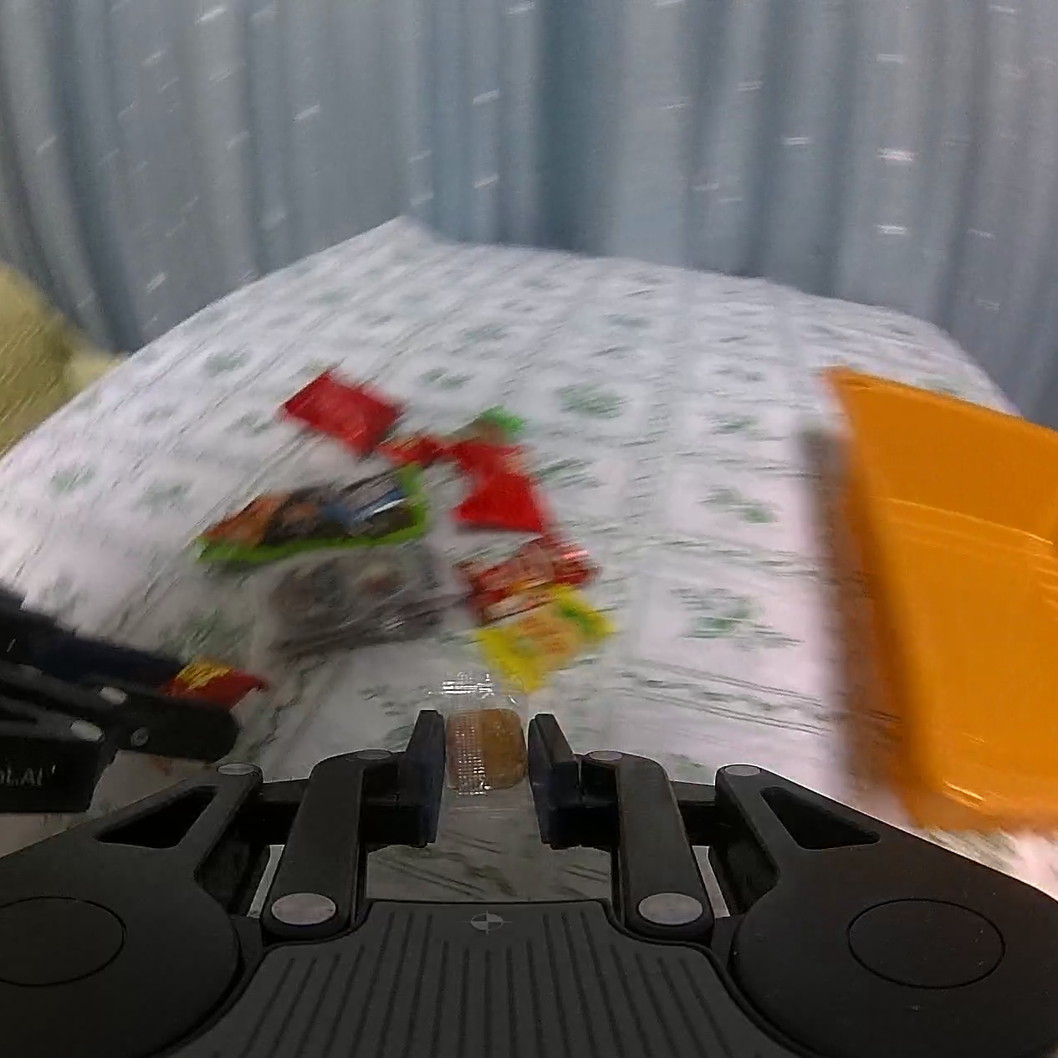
**Suppose the image were accidentally flipped top-to-bottom. On which side of centre would the red packet at (x=350, y=413) then be, left or right?**
left

**If the image were flipped top to bottom before planning, on which side, right or left, would the red packet at (x=350, y=413) appear?**
left

